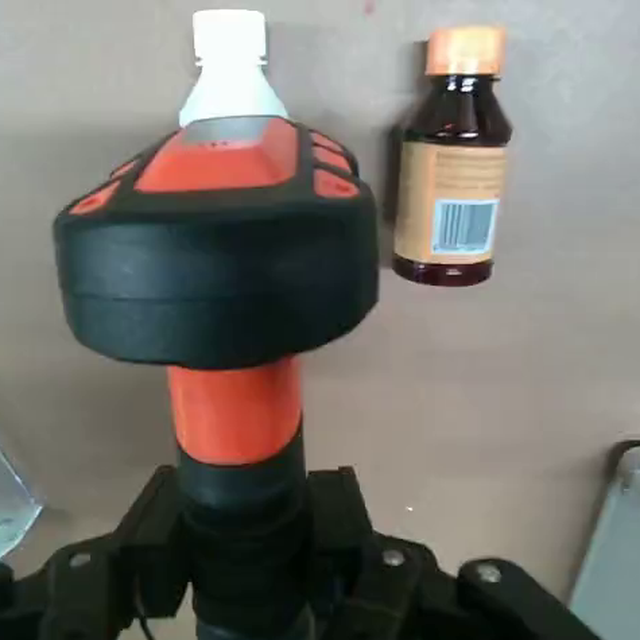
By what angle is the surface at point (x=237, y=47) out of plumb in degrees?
78°.
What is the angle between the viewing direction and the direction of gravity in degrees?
25°.
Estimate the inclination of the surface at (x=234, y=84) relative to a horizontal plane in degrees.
28°.
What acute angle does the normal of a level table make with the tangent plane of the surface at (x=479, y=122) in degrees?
62°.
